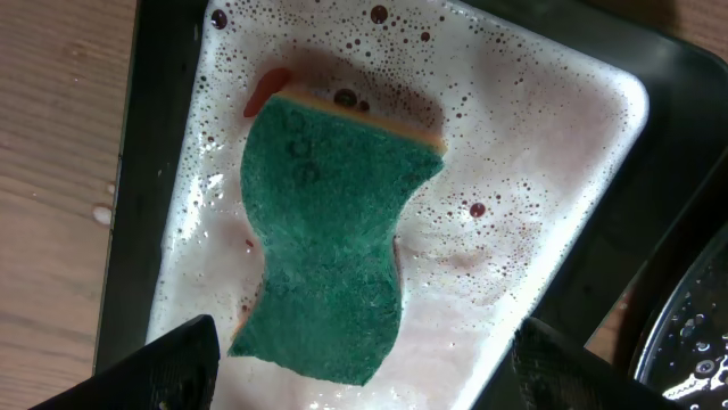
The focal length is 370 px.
What's the remaining forward stroke to the green sponge?
4.7 cm.
Quick one: in the hand's frame, is the green sponge up or down from the tool line, and how far?
Up 3.0 cm.
left/right distance from the fingertips to the green sponge
Left 0.9 cm.
